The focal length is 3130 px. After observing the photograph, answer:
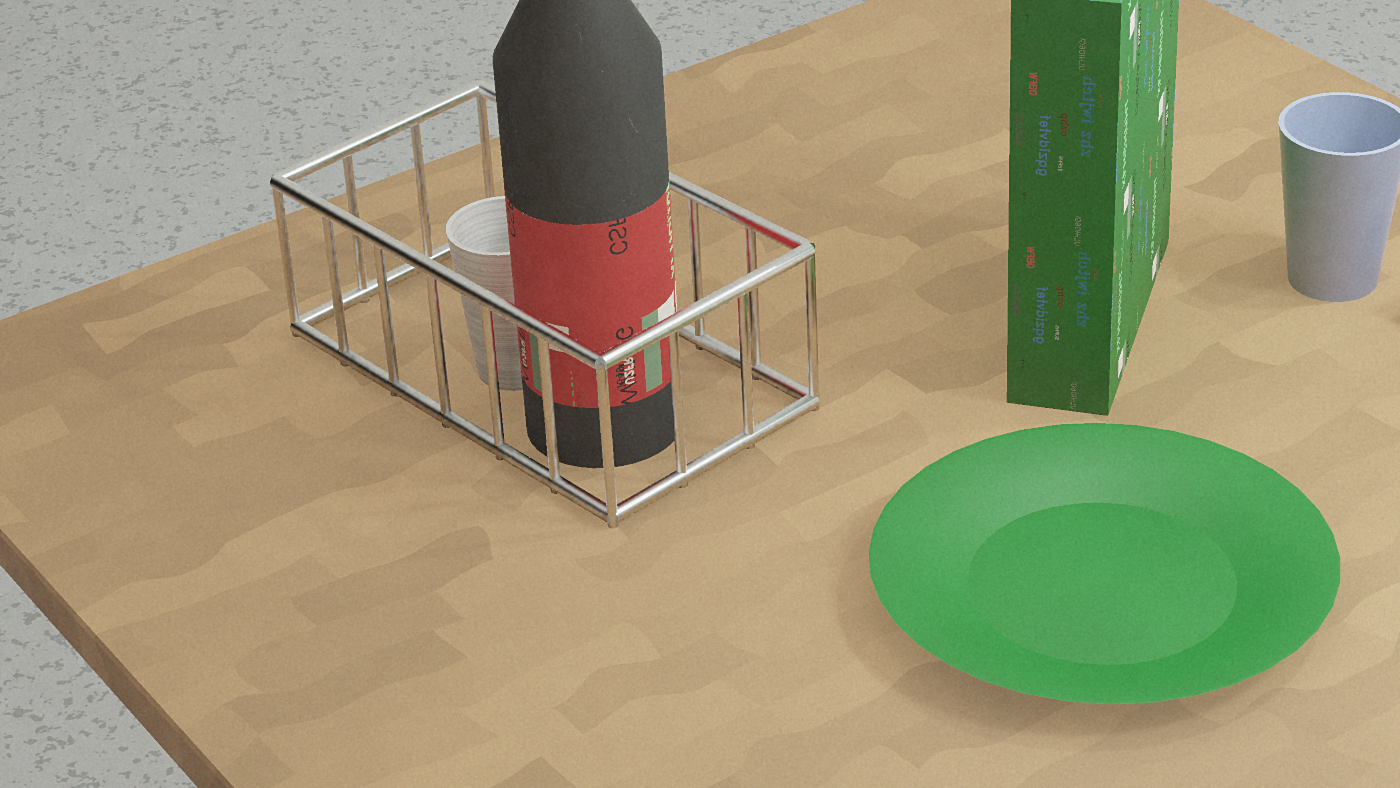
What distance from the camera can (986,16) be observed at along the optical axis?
214.7cm

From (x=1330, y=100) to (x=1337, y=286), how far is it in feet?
0.354

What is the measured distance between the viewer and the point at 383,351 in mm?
1828

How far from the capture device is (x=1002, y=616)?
158.7 cm

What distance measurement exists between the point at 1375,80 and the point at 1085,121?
6.730ft

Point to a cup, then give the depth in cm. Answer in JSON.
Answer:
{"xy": [1338, 191], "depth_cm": 177.5}

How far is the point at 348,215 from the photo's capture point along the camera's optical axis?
1.745 meters

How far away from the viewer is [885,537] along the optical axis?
1621 mm

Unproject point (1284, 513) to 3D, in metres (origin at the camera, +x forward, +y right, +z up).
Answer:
(1.628, 0.303, -0.062)

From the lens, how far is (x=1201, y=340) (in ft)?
5.898

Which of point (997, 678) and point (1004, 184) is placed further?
point (1004, 184)

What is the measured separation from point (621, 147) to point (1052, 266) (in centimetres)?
25.2

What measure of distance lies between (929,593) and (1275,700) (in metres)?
0.183

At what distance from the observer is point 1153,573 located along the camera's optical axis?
63.41 inches

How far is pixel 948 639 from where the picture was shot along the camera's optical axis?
1.555 metres

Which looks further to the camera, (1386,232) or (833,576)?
(1386,232)

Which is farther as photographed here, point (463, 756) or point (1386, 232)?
point (1386, 232)

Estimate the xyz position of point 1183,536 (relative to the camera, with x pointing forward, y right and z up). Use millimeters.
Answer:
(1636, 252, -74)
